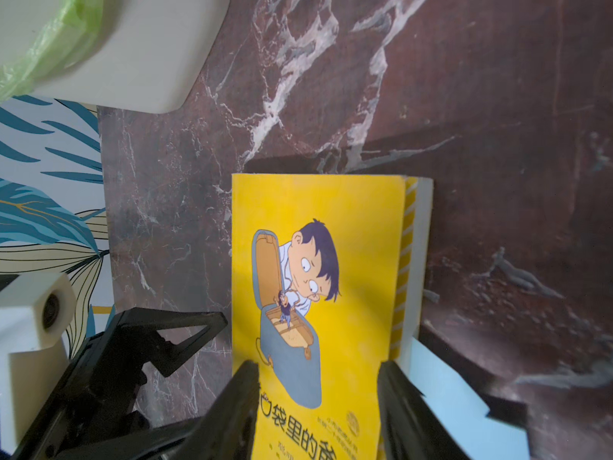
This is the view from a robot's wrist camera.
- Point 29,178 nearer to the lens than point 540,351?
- No.
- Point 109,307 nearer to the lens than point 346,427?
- No.
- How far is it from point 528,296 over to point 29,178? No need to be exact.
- 30 inches.
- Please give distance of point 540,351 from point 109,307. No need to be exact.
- 31 inches.
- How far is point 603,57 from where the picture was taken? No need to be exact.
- 3 inches.
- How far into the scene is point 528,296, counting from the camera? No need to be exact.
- 4 inches.
